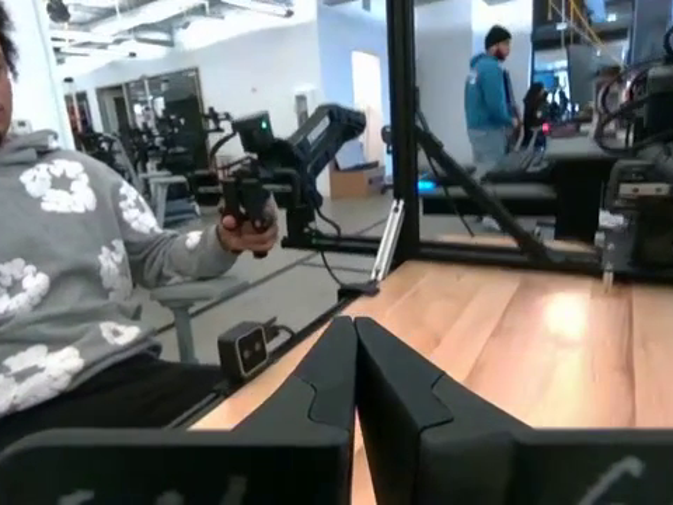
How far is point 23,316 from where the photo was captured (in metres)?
0.620

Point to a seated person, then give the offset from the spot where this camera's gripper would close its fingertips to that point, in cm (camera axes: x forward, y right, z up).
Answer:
(24,267), offset (52.2, -45.2, -0.2)

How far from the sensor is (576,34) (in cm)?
345.6

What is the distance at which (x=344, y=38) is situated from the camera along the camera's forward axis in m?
4.969

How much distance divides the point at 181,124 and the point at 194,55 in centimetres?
98.8

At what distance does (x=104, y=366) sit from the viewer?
0.666 metres

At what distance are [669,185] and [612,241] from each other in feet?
0.855

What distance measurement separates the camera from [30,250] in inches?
25.24

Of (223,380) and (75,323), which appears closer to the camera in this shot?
(223,380)

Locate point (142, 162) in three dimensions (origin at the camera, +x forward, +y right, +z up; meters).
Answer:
(3.999, -1.730, 0.804)

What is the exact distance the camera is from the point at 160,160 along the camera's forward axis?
13.284 feet

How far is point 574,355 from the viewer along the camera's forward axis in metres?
0.476

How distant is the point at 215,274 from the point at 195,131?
12.933 feet

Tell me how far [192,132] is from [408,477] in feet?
15.299

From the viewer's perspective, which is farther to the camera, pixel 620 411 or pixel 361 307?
pixel 361 307

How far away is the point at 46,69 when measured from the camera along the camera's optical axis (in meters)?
2.178

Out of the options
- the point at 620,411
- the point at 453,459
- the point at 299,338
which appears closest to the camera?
the point at 453,459

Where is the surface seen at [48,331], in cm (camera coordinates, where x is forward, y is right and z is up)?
(63.9, -41.7, -11.5)
